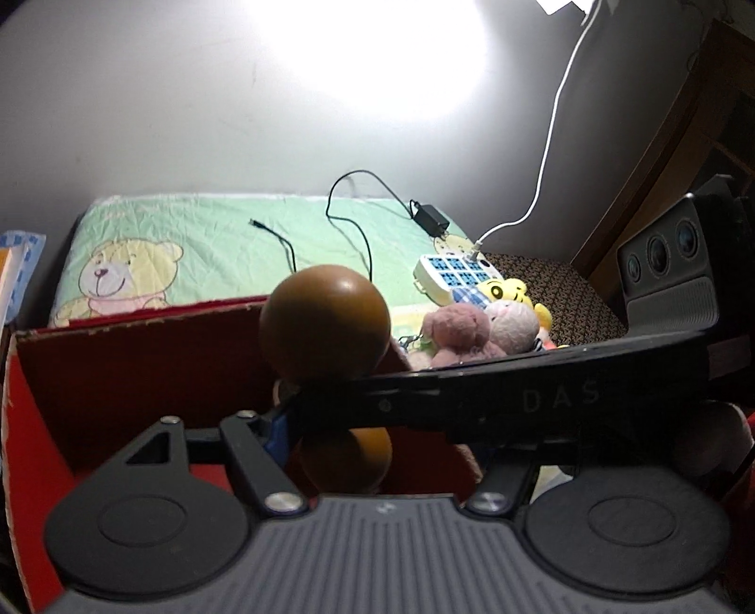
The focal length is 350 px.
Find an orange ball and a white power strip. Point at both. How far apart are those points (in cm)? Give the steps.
Orange ball: pixel (326, 320), depth ~ 11.6 cm
White power strip: pixel (439, 274), depth ~ 54.1 cm
Gap across the image ~ 12.0 cm
Depth gap = 54.1 - 11.6 = 42.5 cm
Straight-line distance = sqrt(gap across the image**2 + depth gap**2) = sqrt(12.0**2 + 42.5**2) = 44.2 cm
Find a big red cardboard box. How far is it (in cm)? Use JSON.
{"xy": [195, 365], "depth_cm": 24.6}
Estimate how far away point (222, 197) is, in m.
0.538
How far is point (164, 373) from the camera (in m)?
0.232
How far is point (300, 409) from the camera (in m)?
0.125
